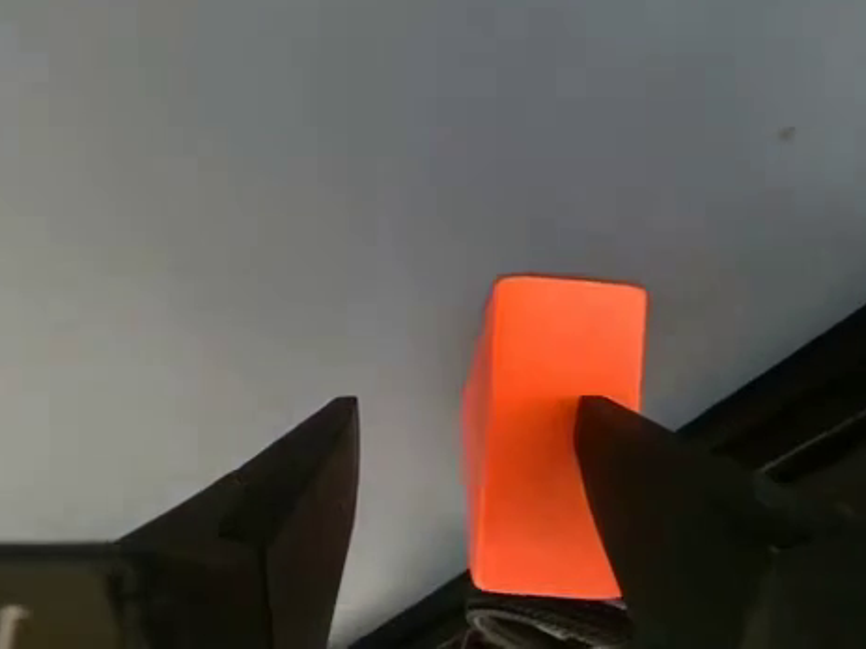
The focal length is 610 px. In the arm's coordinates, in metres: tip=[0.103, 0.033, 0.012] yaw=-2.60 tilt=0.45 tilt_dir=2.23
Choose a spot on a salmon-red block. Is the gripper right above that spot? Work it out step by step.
Salmon-red block: pixel (553, 426)
Where the gripper would land: (464, 397)
Error right in the picture ≈ 0.015 m
Error up in the picture ≈ 0.000 m
Picture right, in the arm's axes = (cos(yaw), sin(yaw)) = (cos(-2.60), sin(-2.60)) = (-0.857, -0.516)
Picture up, in the arm's axes = (-sin(yaw), cos(yaw)) = (0.516, -0.857)
Move = error right · picture right + error up · picture up = 0.015 · (-0.857, -0.516) + 0.000 · (0.516, -0.857) = (-0.013, -0.008) m
New position = tip + move = (0.103, 0.033) + (-0.013, -0.008) = (0.090, 0.025) m
Length of the move = √((-0.013)² + (-0.008)²) = 0.015 m
Lined up (within 0.02 m)? 0.015 < 0.02, so yes
